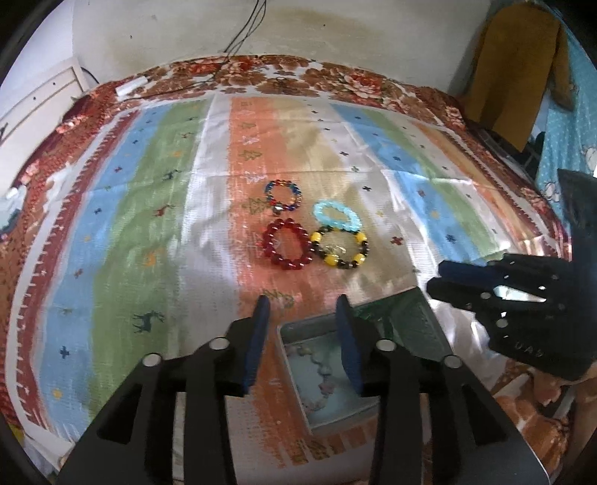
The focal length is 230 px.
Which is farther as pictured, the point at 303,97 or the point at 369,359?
the point at 303,97

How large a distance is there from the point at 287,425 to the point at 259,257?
0.613ft

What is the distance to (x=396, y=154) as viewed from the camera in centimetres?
49.6

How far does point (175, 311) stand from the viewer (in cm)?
20.6

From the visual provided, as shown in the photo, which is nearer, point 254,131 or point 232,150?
point 232,150

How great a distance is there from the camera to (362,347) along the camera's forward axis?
75 millimetres

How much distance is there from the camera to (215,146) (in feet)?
1.310

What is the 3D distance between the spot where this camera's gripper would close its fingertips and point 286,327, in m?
0.043

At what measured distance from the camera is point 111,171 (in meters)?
0.313

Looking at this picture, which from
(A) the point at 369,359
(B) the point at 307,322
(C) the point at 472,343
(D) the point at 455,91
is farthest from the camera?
(D) the point at 455,91

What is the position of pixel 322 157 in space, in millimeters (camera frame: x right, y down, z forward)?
(39, -171, 419)

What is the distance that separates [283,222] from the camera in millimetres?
307

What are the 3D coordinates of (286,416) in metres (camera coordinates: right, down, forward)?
(-0.014, 0.154, 0.167)

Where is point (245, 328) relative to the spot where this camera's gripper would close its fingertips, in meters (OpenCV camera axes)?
(-0.023, -0.002, -0.044)

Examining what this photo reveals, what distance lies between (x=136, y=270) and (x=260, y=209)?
18.7cm

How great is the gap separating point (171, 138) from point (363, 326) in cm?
51.0

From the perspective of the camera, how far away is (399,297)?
200 mm

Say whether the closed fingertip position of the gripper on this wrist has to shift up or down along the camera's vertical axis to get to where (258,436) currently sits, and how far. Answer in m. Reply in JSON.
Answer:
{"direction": "down", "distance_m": 0.132}

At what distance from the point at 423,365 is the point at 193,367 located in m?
0.077

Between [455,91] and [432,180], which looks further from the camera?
[455,91]

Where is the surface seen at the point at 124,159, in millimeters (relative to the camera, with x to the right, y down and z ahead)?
(-364, -178, 339)

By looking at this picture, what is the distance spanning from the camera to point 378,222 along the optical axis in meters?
0.340

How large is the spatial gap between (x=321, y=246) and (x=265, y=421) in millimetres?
216

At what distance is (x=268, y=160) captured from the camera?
390 millimetres

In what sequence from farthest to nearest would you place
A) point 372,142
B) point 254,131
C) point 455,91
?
point 455,91 → point 372,142 → point 254,131

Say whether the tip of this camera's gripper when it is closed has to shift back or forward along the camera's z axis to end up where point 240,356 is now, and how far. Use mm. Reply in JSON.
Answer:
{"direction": "back", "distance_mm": 61}
